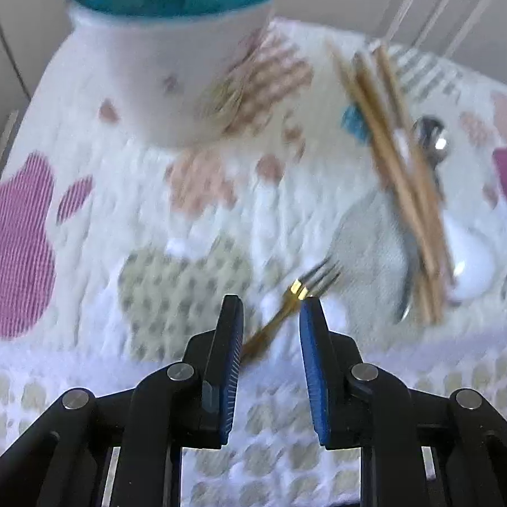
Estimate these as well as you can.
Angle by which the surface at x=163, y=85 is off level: 83 degrees
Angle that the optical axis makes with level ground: 70 degrees
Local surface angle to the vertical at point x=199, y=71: 5 degrees
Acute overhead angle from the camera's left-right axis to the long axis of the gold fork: 43 degrees
